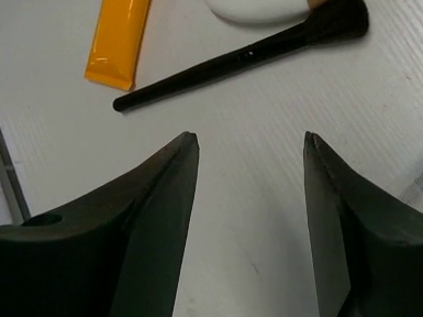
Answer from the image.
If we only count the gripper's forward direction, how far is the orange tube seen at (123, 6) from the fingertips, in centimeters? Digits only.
16.5
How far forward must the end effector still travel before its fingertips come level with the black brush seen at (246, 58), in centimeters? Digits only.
11.3
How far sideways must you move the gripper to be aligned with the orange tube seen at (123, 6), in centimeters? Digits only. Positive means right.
-10.0
